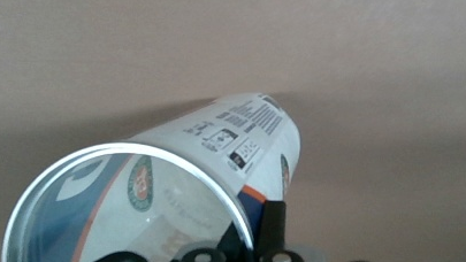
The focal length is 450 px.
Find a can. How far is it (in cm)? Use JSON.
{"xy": [162, 191], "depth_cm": 20.8}
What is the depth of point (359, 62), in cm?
38.4
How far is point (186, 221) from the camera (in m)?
0.21
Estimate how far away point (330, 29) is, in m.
0.38
